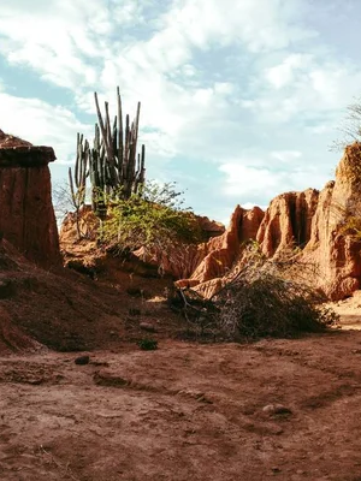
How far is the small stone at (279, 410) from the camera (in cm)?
649.6
